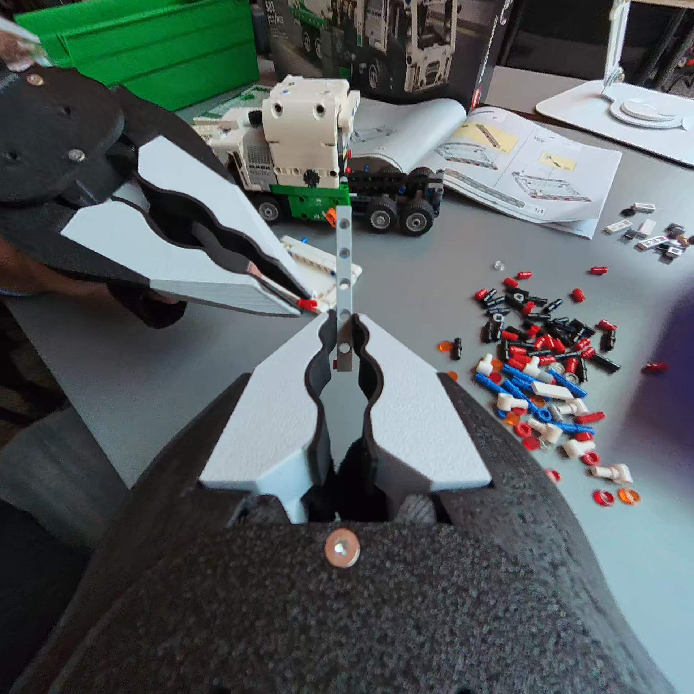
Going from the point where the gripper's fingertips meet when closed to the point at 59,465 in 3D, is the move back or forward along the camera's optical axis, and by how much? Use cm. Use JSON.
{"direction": "forward", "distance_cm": 17.2}

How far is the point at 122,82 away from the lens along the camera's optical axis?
403 mm

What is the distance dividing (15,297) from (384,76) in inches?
20.29

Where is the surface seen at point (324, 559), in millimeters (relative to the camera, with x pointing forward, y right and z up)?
(49, -4, -35)

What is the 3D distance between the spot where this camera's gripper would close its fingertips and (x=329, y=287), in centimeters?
9.6

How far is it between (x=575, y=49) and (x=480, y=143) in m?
1.134

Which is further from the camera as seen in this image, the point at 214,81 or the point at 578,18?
the point at 578,18

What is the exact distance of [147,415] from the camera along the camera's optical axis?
0.191 metres

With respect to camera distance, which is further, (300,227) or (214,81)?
(214,81)

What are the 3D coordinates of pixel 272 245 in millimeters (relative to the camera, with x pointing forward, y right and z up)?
(137, -35, 48)

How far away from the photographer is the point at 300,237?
11.15 inches

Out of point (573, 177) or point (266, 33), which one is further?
point (266, 33)

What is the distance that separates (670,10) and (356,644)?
1.498 metres

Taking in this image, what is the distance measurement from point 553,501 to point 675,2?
47.1cm

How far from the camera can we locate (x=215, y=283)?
0.127m

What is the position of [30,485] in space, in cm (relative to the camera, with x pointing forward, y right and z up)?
(30.7, -33.4, -14.6)

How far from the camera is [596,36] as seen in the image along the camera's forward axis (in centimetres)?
90.2

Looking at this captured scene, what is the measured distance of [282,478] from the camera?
66 millimetres

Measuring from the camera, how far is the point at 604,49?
0.912 metres

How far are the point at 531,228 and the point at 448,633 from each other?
319 millimetres

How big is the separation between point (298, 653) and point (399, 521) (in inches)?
0.99

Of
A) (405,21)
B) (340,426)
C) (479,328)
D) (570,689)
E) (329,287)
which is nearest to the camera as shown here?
(570,689)

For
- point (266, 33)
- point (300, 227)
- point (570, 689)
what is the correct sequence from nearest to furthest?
point (570, 689), point (300, 227), point (266, 33)

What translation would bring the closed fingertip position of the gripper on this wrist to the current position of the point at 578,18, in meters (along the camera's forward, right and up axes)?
(0.749, 0.716, 1.000)

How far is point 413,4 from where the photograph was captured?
0.350 meters

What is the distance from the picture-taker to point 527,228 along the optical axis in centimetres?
27.3

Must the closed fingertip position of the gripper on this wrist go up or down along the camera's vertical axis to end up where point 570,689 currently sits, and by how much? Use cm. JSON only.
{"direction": "down", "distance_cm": 5.8}
